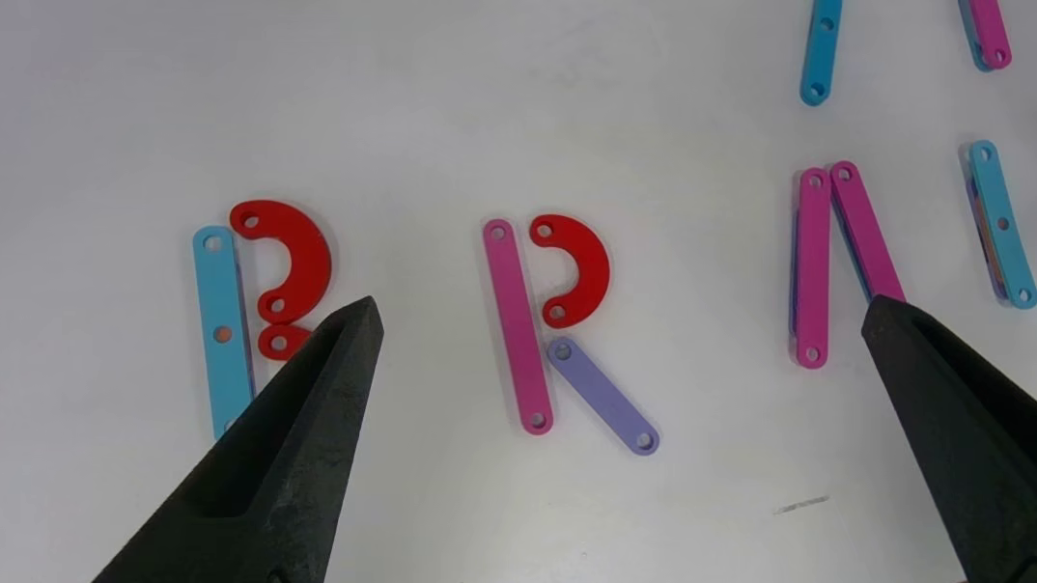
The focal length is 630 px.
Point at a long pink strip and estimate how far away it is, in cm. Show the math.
Pixel: (816, 184)
Edges: (811, 368), (813, 168)
Apparent size = √((813 - 811)² + (368 - 168)²) = 200 px
Actual size ≈ 13.1 cm
Depth = focal length · actual size / apparent size = 630 · 13.1 / 200 = 41.3 cm
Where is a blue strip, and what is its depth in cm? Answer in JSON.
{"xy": [224, 334], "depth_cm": 33.6}
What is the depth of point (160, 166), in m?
0.351
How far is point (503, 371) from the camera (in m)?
0.364
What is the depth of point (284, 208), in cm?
35.2
